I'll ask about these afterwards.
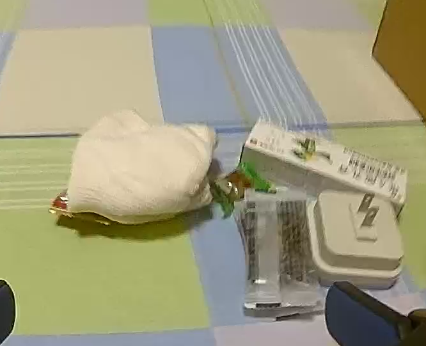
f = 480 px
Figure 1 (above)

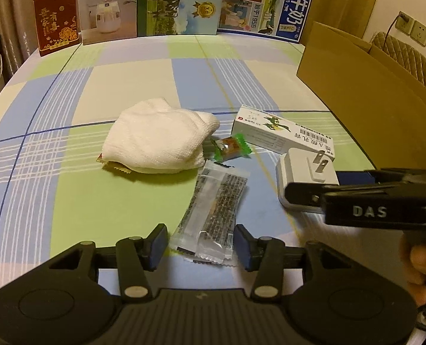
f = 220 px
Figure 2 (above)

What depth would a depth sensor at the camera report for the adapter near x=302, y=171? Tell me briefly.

Estimated at 201mm.

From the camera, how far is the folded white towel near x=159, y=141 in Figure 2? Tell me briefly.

Somewhere near 181mm.

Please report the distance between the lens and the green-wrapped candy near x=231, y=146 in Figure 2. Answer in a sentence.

It's roughly 232mm from the lens.

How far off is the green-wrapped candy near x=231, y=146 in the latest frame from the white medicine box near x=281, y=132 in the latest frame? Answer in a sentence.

They're about 62mm apart.

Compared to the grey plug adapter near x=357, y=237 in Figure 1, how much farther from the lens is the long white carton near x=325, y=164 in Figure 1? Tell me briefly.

54mm, approximately.

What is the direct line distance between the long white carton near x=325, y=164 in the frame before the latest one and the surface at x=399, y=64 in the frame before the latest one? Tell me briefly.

207mm or so.

